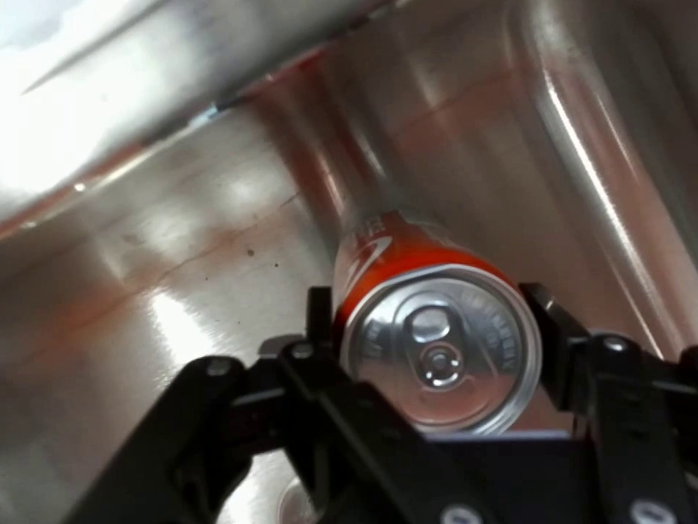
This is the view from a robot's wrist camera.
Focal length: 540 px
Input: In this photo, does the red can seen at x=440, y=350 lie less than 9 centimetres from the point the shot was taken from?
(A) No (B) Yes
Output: A
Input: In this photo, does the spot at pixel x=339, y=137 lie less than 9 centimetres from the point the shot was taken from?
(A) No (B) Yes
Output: A
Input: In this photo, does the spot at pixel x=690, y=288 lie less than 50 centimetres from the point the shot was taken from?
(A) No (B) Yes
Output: B
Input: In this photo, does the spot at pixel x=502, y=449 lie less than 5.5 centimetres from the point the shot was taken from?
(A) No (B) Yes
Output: A
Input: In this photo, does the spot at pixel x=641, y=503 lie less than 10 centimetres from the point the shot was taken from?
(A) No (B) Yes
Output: B
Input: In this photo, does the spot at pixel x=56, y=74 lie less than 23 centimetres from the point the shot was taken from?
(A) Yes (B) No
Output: A
